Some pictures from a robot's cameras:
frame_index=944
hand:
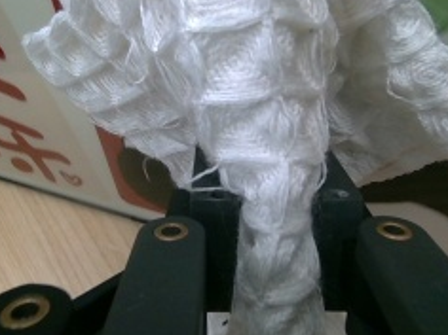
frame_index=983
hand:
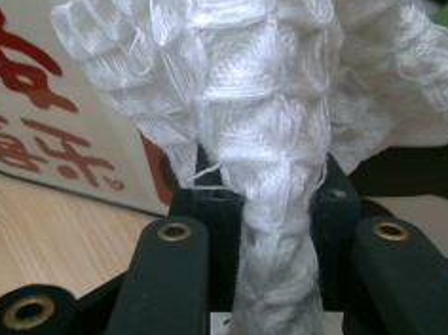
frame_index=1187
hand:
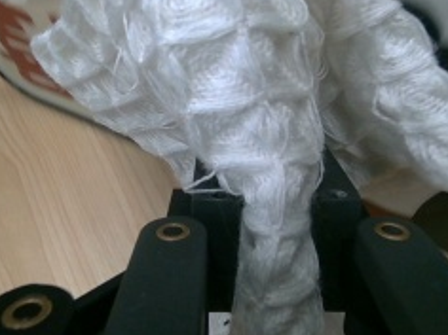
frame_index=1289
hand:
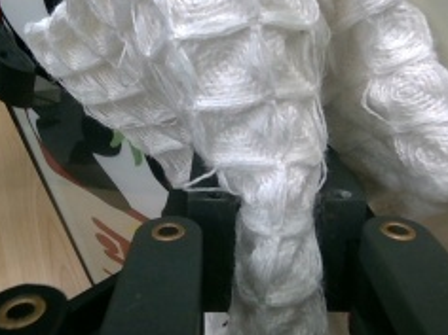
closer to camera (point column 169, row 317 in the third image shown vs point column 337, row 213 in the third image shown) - point column 169, row 317 in the third image shown
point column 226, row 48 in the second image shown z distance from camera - 6.9 cm
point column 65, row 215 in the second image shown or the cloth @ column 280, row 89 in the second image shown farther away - point column 65, row 215 in the second image shown
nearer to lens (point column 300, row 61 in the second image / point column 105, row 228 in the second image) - point column 300, row 61 in the second image
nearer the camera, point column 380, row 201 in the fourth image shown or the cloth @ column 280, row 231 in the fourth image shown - the cloth @ column 280, row 231 in the fourth image shown
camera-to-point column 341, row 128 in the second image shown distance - 9.6 cm
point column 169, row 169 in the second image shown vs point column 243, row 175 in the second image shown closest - point column 243, row 175 in the second image shown
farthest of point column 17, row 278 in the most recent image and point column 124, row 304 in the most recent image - point column 17, row 278 in the most recent image
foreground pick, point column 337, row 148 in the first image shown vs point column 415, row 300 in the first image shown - point column 415, row 300 in the first image shown
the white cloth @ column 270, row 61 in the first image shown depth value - 6.9 cm
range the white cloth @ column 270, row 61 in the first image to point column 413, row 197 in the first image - 6.5 cm
